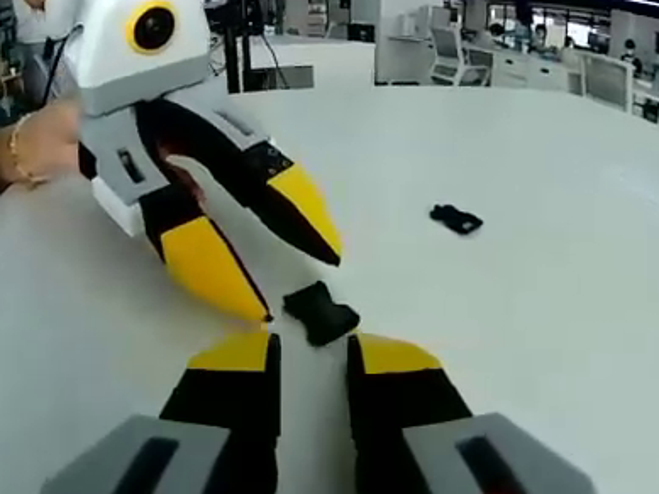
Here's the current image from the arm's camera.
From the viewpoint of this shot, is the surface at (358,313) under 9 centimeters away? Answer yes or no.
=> no
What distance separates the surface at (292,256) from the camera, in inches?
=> roughly 7.7 inches
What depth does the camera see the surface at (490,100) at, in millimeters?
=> roughly 587 millimeters
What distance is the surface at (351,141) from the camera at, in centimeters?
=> roughly 35.6 centimeters
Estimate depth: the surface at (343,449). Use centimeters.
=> roughly 10.5 centimeters
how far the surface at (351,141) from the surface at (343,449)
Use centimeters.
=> roughly 30.7 centimeters
